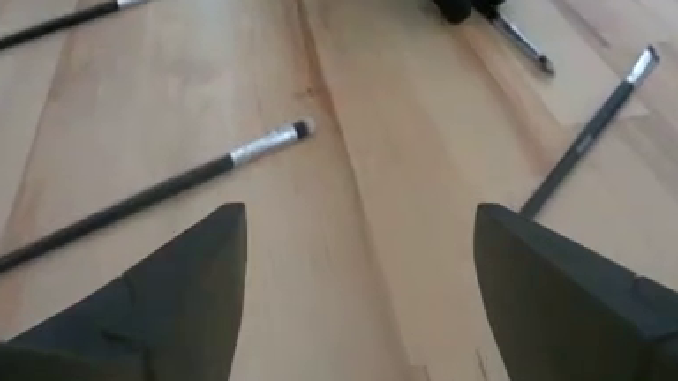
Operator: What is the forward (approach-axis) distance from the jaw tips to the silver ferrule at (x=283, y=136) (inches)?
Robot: Around 5.3 in to go.
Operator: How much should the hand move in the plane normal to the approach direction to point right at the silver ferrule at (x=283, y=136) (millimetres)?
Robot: It's 23 mm left and 34 mm down.
